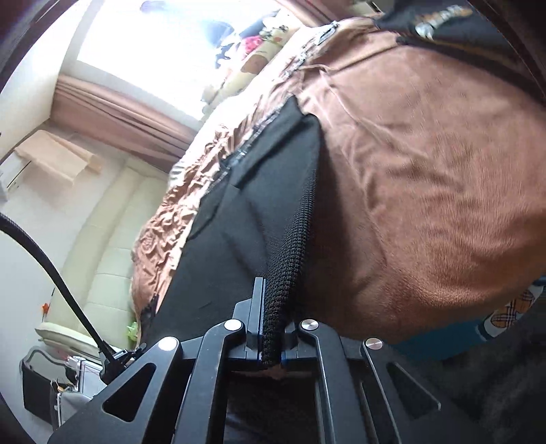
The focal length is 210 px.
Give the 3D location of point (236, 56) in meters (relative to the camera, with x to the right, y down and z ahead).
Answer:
(-0.291, -1.581, 1.468)

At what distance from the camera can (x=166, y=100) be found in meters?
1.46

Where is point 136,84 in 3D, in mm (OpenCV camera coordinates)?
(-1149, -1278, 1283)

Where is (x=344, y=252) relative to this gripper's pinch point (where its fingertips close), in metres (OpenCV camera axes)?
(0.071, -0.017, 0.070)

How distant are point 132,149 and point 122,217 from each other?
66.0 cm

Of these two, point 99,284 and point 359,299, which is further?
point 99,284

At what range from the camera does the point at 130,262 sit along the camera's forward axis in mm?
1287

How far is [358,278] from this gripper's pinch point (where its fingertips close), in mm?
90

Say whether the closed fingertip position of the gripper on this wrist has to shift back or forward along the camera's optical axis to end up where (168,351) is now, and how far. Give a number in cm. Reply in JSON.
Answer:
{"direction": "back", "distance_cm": 6.4}

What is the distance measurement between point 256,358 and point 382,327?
12.6cm

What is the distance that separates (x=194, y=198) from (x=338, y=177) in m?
0.74

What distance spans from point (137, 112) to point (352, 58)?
70.19 inches

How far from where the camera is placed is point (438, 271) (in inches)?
4.76

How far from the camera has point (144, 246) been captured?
110.6cm

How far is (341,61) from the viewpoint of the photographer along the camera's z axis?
1.206ft

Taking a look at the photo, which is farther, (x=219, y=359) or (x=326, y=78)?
(x=326, y=78)

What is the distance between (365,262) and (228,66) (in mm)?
2129

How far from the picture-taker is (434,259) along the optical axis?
12.6 cm

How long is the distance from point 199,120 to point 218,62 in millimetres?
747

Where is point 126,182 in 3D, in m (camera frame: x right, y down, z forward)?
(-1.256, -0.434, 1.581)

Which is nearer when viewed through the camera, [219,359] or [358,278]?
[219,359]

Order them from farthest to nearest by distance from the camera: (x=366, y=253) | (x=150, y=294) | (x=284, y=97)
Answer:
(x=150, y=294) > (x=284, y=97) > (x=366, y=253)

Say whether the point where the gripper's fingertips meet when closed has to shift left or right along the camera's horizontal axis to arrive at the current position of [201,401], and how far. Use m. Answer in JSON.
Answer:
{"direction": "left", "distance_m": 0.020}

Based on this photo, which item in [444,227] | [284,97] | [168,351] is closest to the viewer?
[168,351]

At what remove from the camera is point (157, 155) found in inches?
65.88

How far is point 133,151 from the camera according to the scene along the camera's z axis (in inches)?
62.80

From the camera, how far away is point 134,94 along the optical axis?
1.32 metres
